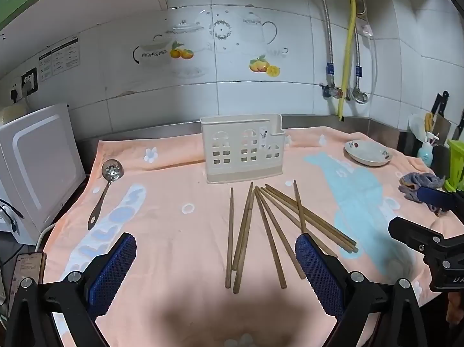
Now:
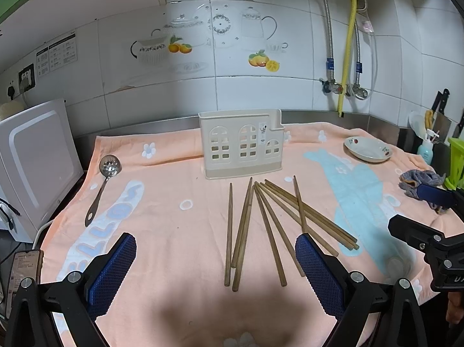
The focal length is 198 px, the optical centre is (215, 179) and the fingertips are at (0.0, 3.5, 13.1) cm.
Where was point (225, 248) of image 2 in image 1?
[226, 251]
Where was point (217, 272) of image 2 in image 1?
[218, 275]
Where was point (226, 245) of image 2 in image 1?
[227, 248]
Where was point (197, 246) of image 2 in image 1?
[199, 250]
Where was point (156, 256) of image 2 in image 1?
[157, 259]
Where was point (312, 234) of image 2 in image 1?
[312, 235]
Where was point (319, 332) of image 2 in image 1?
[319, 333]
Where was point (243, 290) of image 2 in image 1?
[244, 292]
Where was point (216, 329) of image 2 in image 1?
[217, 331]
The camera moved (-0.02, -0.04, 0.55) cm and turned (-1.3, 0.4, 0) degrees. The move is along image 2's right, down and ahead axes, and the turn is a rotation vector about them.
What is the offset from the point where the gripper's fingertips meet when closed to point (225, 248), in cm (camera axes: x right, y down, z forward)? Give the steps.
Same point in image 1: (226, 251)
Lens distortion: small
Corrected for the turn = (226, 251) rotated by (1.3, -0.4, 0) degrees = (225, 246)
Disparity in y = 246 - 248 = -2 px, too small to triangulate
Depth by eye ≈ 27.5 cm
Right of the camera ≈ 1.5 cm
Down from the camera ≈ 9.9 cm
From the fingertips = (right, down, depth) - fingertips = (1.5, 9.9, 27.5) - (0.0, 3.5, 13.1) = (1.5, 6.4, 14.4) cm
Would closing now pinch that exact spot? no
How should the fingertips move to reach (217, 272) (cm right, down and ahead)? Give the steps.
Same point in image 1: (218, 275)
Lens distortion: small
Corrected for the turn = (218, 275) rotated by (1.3, -0.4, 0) degrees = (217, 270)
Disparity in y = 270 - 272 = -2 px, too small to triangulate
Depth by eye ≈ 23.7 cm
Right of the camera ≈ 0.3 cm
Down from the camera ≈ 12.1 cm
From the fingertips = (right, down, depth) - fingertips = (0.3, 12.1, 23.7) - (0.0, 3.5, 13.1) = (0.3, 8.6, 10.6) cm
Would closing now pinch that exact spot? no
